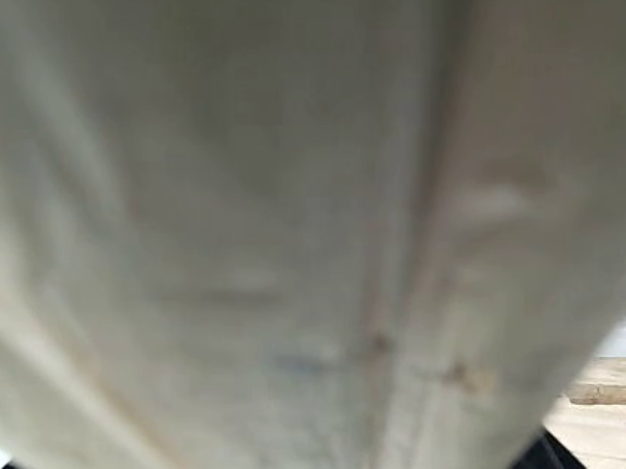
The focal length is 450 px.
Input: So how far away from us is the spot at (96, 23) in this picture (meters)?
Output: 0.038 meters.
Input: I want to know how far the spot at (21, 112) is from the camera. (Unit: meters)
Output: 0.041 meters.
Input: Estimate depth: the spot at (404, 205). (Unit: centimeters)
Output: 4.2 centimeters.
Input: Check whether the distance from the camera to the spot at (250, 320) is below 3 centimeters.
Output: No.
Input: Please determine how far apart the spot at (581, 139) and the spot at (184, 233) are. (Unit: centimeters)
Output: 3.6 centimeters.
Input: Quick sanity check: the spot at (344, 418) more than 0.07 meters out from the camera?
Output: No.
